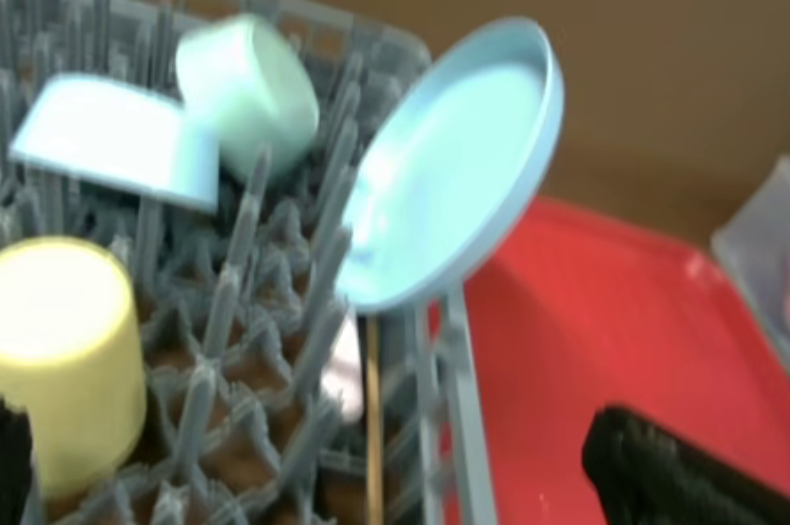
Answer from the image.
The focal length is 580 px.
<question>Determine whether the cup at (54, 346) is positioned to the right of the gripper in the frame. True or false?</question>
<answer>False</answer>
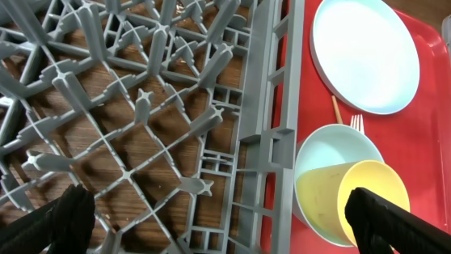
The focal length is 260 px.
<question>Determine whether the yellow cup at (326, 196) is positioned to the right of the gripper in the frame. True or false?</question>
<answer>True</answer>
